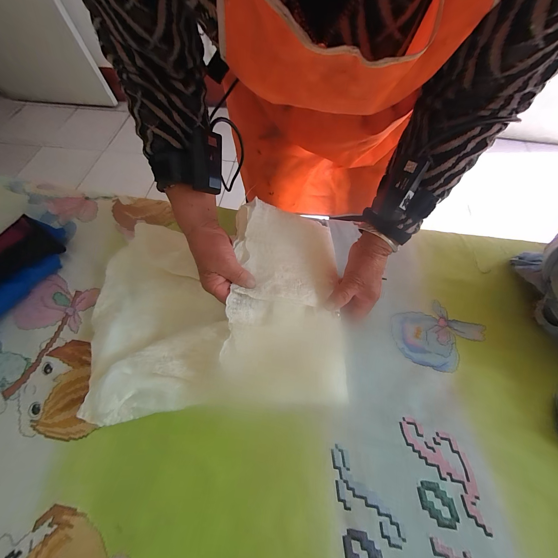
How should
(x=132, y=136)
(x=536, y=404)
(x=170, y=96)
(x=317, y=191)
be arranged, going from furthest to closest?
(x=132, y=136) → (x=317, y=191) → (x=536, y=404) → (x=170, y=96)

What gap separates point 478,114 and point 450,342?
31.8 centimetres

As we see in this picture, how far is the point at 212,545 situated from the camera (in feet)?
0.942

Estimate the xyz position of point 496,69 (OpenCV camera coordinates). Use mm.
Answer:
(181, -175, 202)

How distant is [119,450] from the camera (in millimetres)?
324

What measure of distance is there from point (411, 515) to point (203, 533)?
0.841 ft

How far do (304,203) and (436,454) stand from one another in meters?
0.547

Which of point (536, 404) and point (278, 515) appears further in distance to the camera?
point (536, 404)

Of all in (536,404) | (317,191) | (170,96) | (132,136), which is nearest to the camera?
(170,96)

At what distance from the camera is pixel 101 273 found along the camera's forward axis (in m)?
0.456

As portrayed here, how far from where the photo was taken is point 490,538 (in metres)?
0.290

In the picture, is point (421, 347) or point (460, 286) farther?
point (460, 286)

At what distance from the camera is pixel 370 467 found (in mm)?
324

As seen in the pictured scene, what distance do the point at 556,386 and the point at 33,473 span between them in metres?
0.747

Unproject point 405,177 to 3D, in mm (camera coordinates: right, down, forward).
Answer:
(141, -113, 270)

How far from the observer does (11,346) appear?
390 mm

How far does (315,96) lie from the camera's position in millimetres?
217

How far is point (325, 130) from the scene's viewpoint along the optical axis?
35.8cm

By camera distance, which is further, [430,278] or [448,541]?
[430,278]

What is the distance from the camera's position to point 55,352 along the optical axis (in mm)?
385

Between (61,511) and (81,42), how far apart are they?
2307mm

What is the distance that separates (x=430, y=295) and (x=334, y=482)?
1.085 feet

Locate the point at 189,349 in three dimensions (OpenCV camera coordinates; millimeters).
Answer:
(-128, 100, 348)
